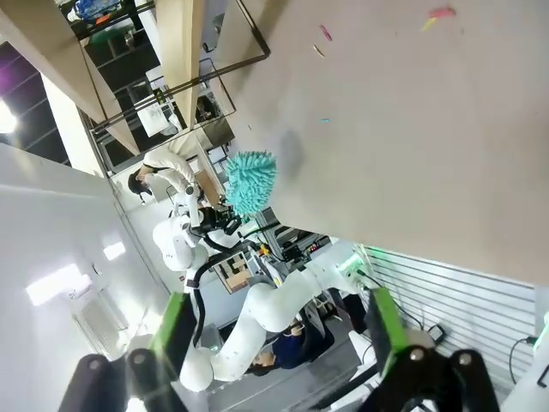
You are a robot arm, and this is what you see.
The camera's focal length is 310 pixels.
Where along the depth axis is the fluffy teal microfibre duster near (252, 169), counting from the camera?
around 0.68 metres
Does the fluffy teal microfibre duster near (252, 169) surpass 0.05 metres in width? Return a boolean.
true
